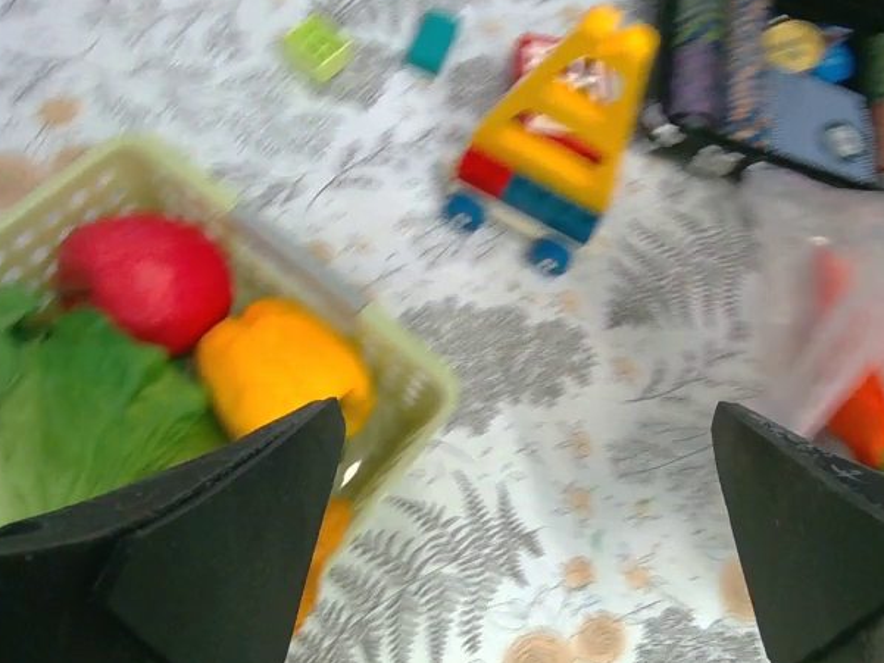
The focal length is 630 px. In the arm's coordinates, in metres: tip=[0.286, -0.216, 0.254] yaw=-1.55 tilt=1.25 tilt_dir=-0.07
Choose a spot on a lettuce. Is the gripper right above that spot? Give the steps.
Lettuce: at (56, 410)
Going straight down, the gripper lands at: (411, 510)
Error right in the picture ≈ -0.153 m
Error up in the picture ≈ 0.024 m
Picture right, in the arm's axes = (cos(yaw), sin(yaw)) = (cos(-1.55), sin(-1.55)) = (0.021, -1.000)
Picture up, in the arm's axes = (-sin(yaw), cos(yaw)) = (1.000, 0.021)
Move = error right × picture right + error up × picture up = -0.153 × (0.021, -1.000) + 0.024 × (1.000, 0.021) = (0.021, 0.154) m
Target = tip + move = (0.286, -0.216) + (0.021, 0.154) = (0.307, -0.062) m
Distance to move = √(0.021² + 0.154²) = 0.155 m
Lined up (within 0.02 m)? 0.155 ≥ 0.02, so no
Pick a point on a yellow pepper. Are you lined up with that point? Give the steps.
Yellow pepper: at (277, 362)
Going straight down, the gripper lands at: (411, 510)
Error right in the picture ≈ -0.075 m
Error up in the picture ≈ 0.059 m
Picture right, in the arm's axes = (cos(yaw), sin(yaw)) = (cos(-1.55), sin(-1.55)) = (0.021, -1.000)
Picture up, in the arm's axes = (-sin(yaw), cos(yaw)) = (1.000, 0.021)
Move = error right × picture right + error up × picture up = -0.075 × (0.021, -1.000) + 0.059 × (1.000, 0.021) = (0.057, 0.076) m
Target = tip + move = (0.286, -0.216) + (0.057, 0.076) = (0.343, -0.140) m
Distance to move = √(0.057² + 0.076²) = 0.095 m
Lined up (within 0.02 m)? 0.095 ≥ 0.02, so no
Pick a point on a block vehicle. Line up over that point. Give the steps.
Block vehicle: at (533, 178)
Going straight down, the gripper lands at: (411, 510)
Error right in the picture ≈ 0.055 m
Error up in the picture ≈ 0.198 m
Picture right, in the arm's axes = (cos(yaw), sin(yaw)) = (cos(-1.55), sin(-1.55)) = (0.021, -1.000)
Picture up, in the arm's axes = (-sin(yaw), cos(yaw)) = (1.000, 0.021)
Move = error right × picture right + error up × picture up = 0.055 × (0.021, -1.000) + 0.198 × (1.000, 0.021) = (0.199, -0.051) m
Target = tip + move = (0.286, -0.216) + (0.199, -0.051) = (0.485, -0.267) m
Distance to move = √(0.199² + (-0.051)²) = 0.205 m
Lined up to begin with (within 0.02 m)? 0.205 ≥ 0.02, so no
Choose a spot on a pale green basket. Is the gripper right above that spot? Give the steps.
Pale green basket: at (134, 175)
Going straight down, the gripper lands at: (411, 510)
Error right in the picture ≈ -0.154 m
Error up in the picture ≈ 0.146 m
Picture right, in the arm's axes = (cos(yaw), sin(yaw)) = (cos(-1.55), sin(-1.55)) = (0.021, -1.000)
Picture up, in the arm's axes = (-sin(yaw), cos(yaw)) = (1.000, 0.021)
Move = error right × picture right + error up × picture up = -0.154 × (0.021, -1.000) + 0.146 × (1.000, 0.021) = (0.143, 0.157) m
Target = tip + move = (0.286, -0.216) + (0.143, 0.157) = (0.429, -0.059) m
Distance to move = √(0.143² + 0.157²) = 0.212 m
Lined up (within 0.02 m)? 0.212 ≥ 0.02, so no
